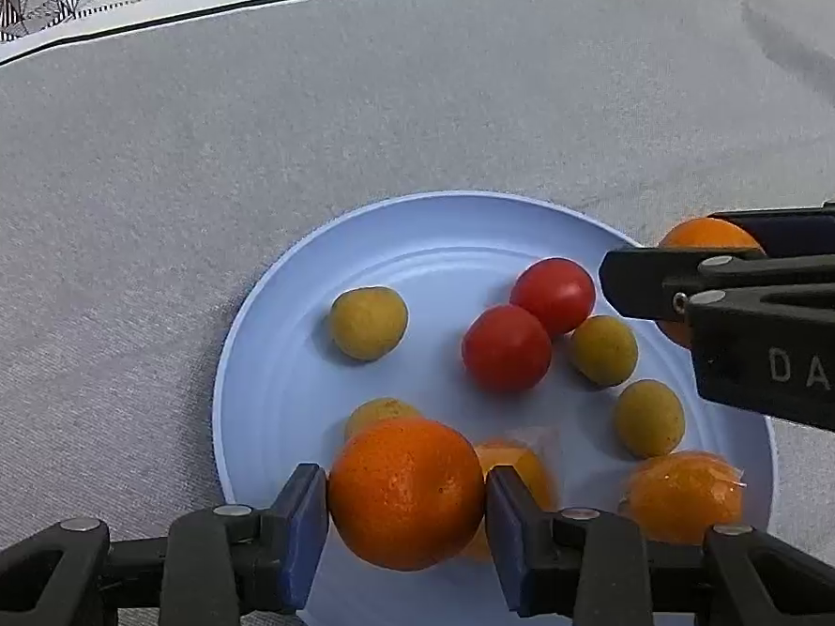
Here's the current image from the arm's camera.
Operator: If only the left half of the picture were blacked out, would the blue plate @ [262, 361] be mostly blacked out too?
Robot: Yes
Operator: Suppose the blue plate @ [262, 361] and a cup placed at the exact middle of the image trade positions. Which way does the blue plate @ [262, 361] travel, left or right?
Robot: Right
